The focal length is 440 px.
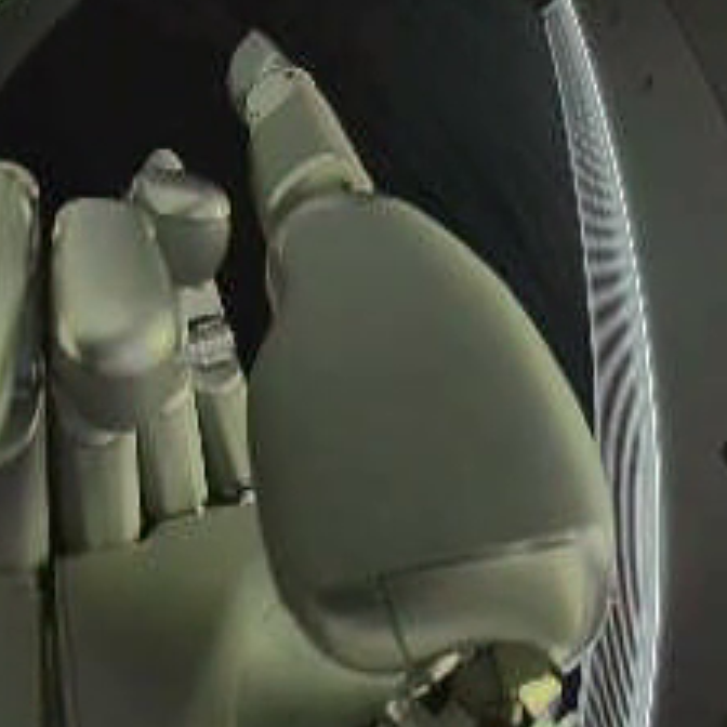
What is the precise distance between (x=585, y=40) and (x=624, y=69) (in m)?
0.392

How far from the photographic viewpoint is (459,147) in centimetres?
122.7

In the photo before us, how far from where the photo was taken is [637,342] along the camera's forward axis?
134.2 cm

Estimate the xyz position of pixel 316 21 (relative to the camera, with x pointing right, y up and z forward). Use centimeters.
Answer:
(-10.0, 69.3, 95.4)

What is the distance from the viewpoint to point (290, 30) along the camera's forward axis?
2.894ft

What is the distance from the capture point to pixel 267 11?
0.856 metres

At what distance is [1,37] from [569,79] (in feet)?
8.120

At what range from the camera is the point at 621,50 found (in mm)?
1767

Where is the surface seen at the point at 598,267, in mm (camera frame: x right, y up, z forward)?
(901, 249, 1537)

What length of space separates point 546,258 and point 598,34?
1.372 meters

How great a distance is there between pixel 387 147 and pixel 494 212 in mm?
425

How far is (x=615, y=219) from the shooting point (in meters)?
1.552

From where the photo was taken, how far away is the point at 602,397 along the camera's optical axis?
1.357 m

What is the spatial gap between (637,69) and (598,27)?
453mm

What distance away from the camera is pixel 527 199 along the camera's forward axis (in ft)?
4.701

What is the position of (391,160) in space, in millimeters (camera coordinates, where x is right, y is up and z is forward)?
(75, 392, 1016)

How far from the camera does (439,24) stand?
4.435 feet
